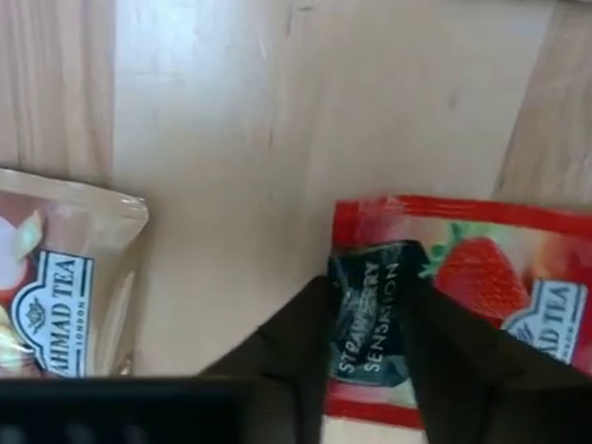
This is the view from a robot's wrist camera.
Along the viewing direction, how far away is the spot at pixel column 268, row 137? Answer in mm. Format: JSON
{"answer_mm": 89}
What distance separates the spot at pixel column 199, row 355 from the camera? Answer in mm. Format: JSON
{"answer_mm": 110}
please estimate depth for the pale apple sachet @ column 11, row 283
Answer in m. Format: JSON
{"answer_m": 0.097}
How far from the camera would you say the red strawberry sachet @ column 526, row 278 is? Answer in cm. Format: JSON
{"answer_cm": 9.4}
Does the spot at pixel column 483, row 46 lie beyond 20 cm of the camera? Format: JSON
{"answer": false}
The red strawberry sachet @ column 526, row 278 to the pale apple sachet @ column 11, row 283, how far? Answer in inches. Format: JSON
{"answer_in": 4.5}
